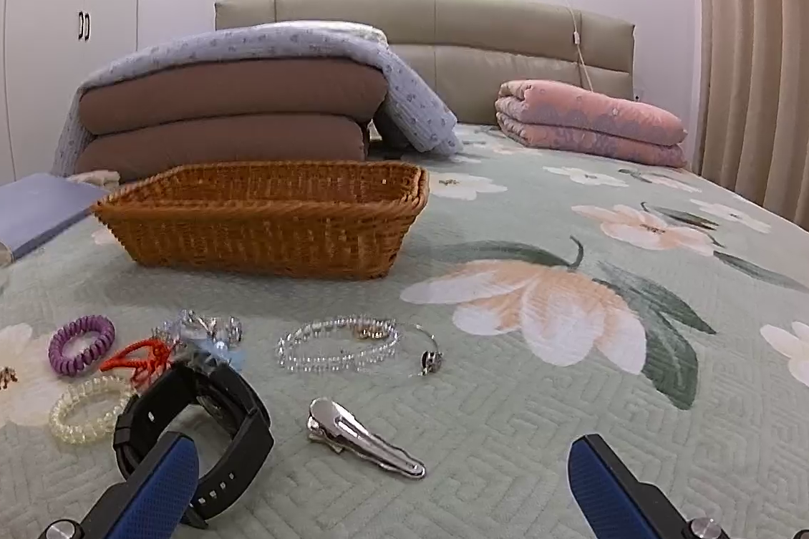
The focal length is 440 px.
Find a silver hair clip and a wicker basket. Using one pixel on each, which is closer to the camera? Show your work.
Silver hair clip: pixel (331, 423), depth ≈ 18.4 cm
Wicker basket: pixel (331, 220), depth ≈ 29.3 cm
Depths: 18.4 < 29.3
Closer: silver hair clip
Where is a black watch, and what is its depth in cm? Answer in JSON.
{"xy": [219, 388], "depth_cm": 16.2}
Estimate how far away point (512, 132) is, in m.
1.422
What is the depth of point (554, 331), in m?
0.273
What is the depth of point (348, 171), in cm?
44.8
